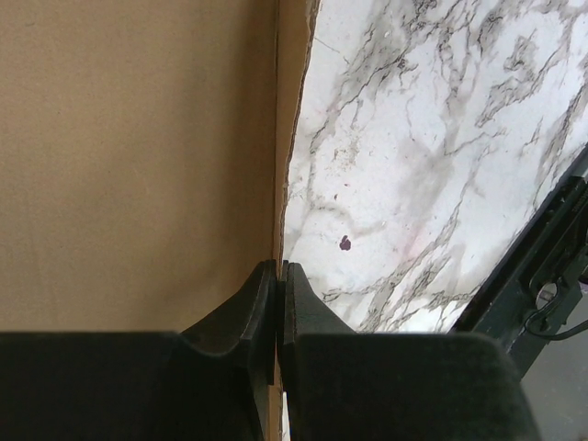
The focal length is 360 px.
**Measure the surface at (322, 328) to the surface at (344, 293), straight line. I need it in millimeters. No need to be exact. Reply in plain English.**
distance from the surface at (322, 328) to the surface at (344, 293) is roughly 146 millimetres

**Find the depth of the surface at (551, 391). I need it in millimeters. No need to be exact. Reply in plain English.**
The surface at (551, 391) has a depth from the camera of 411 millimetres.

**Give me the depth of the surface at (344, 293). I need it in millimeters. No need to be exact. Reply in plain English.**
Measured from the camera, the surface at (344, 293) is 223 millimetres away.

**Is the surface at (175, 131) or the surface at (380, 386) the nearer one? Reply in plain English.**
In this photo, of the surface at (175, 131) and the surface at (380, 386), the one closer to the camera is the surface at (380, 386).

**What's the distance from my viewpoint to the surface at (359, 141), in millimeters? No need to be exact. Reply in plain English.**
In camera coordinates, the surface at (359, 141) has a depth of 198 millimetres.

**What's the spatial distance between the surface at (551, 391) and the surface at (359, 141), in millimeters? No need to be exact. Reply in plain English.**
The real-world distance between the surface at (551, 391) and the surface at (359, 141) is approximately 412 millimetres.

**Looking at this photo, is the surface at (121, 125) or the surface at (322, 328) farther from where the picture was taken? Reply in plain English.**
In terms of distance to the camera, between the surface at (121, 125) and the surface at (322, 328) the larger belongs to the surface at (121, 125).

